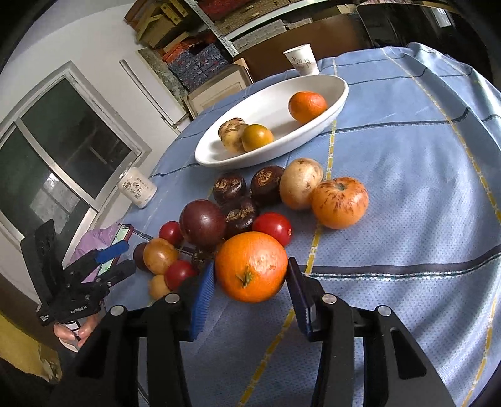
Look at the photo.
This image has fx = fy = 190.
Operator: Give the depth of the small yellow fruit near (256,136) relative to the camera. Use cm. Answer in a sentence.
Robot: The small yellow fruit near (256,136) is at a depth of 20.3 cm.
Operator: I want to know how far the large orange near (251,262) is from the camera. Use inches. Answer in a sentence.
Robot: From the lens, the large orange near (251,262) is about 4.0 in away.
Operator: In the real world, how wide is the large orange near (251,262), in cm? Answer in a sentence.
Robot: The large orange near (251,262) is roughly 4.2 cm across.
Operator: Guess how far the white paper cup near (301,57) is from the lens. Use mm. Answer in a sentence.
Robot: The white paper cup near (301,57) is at a depth of 332 mm.
